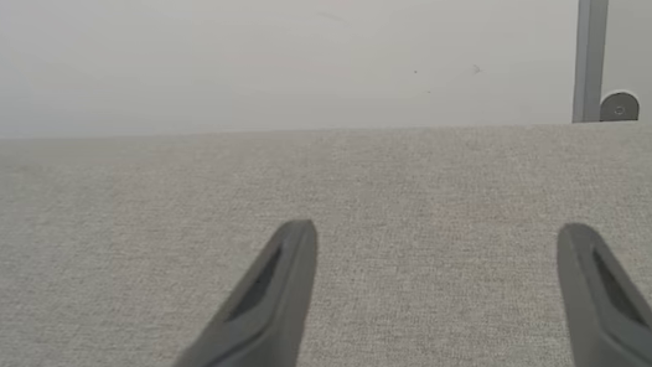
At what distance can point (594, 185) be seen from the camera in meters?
0.311

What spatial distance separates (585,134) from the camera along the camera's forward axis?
357mm

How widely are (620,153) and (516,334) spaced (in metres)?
0.152

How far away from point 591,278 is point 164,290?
246mm

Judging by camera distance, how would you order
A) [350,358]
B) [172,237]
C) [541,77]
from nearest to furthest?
[350,358], [172,237], [541,77]

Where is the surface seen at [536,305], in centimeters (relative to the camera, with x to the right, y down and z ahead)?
(8.8, 5.2, 25.0)

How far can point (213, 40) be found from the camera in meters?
0.612

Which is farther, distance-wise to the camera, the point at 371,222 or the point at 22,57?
the point at 22,57

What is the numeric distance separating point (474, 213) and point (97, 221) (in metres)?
0.209

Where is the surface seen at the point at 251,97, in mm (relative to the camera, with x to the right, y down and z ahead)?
(-76, -89, 640)

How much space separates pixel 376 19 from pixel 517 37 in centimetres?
13.5

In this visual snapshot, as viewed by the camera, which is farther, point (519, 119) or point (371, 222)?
point (519, 119)

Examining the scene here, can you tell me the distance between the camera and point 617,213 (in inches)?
11.33

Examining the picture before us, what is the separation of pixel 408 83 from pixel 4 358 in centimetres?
41.4

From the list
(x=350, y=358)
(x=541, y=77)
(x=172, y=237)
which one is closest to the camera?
(x=350, y=358)

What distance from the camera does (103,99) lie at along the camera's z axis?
675mm

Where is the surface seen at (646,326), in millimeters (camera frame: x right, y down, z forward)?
(43, 20, 79)

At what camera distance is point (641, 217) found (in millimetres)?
283

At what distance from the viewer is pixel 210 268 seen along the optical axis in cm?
30.9

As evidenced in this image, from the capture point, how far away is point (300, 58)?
0.605 metres

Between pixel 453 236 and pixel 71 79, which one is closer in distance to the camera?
pixel 453 236

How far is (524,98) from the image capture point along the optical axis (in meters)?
0.580

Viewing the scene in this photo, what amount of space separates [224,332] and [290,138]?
32.8cm
